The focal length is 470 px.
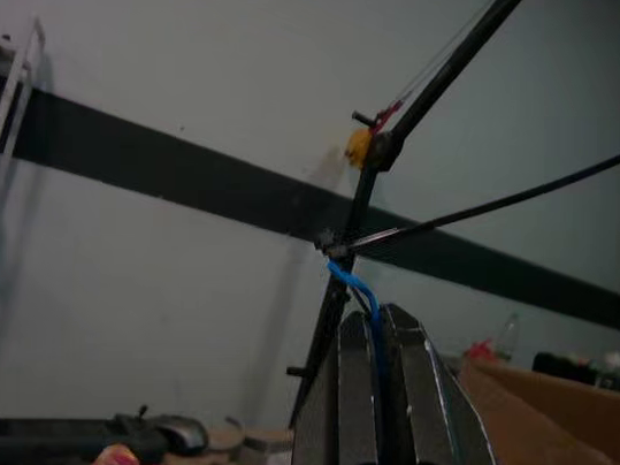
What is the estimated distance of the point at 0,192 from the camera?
1.180m

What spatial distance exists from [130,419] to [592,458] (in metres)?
0.478

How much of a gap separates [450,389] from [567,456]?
418mm

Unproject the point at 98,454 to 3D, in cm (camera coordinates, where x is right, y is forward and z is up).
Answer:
(-21.2, 45.5, -22.2)

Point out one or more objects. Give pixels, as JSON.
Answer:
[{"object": "thin blue wire", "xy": [360, 288]}]

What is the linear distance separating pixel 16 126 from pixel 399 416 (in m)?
1.408

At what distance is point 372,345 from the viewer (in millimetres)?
89

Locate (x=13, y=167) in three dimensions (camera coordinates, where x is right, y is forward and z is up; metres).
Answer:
(-0.761, 1.196, 0.166)

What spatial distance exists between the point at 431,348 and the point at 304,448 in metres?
0.029

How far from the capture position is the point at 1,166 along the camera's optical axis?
1.174m

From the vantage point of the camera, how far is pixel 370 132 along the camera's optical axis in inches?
56.48

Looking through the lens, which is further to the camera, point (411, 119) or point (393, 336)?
point (411, 119)

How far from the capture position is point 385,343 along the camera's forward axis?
0.093 metres

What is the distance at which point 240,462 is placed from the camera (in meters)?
0.544

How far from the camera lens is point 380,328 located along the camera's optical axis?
0.099 m

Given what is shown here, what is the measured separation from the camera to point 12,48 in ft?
3.768
